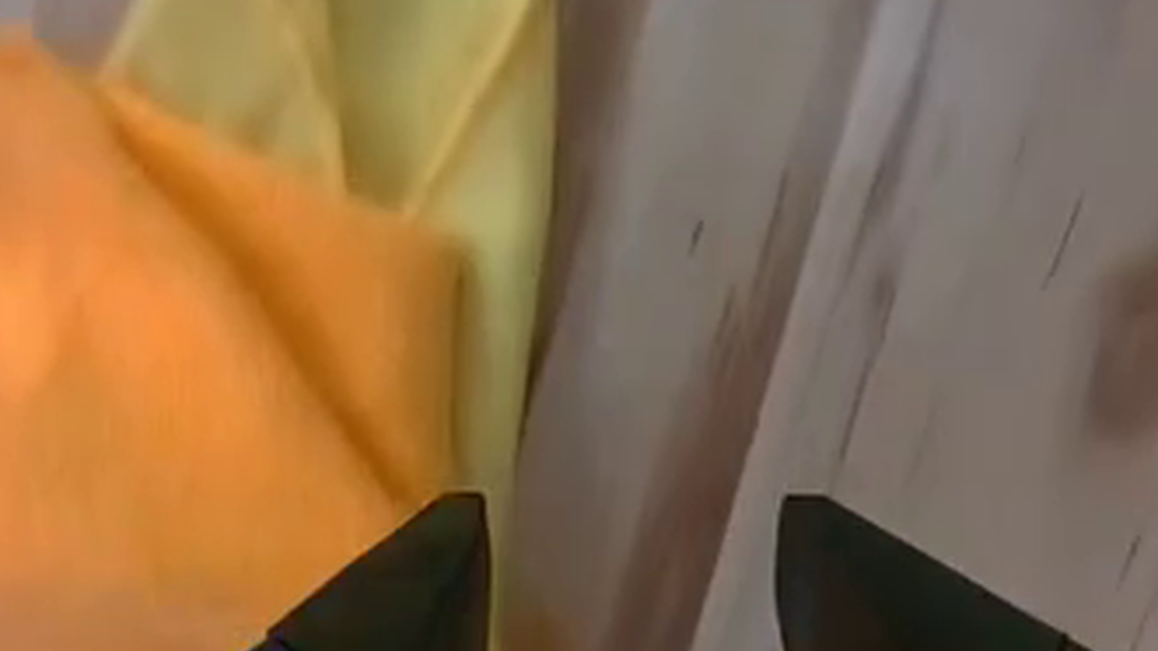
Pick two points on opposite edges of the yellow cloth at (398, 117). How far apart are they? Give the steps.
Real span ≈ 7.6 cm
Edges: (190, 117), (554, 117)
Apparent span = 554 - 190 = 364 px
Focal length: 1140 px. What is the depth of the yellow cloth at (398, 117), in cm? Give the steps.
Distance from the camera = focal length * real span / apparent span = 1140 * 7.6 / 364 = 23.8 cm
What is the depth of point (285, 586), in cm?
20.1
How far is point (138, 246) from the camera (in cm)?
20.9
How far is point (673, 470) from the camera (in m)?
0.228
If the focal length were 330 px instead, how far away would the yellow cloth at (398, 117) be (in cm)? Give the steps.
Distance from the camera = focal length * real span / apparent span = 330 * 7.6 / 364 = 6.9 cm
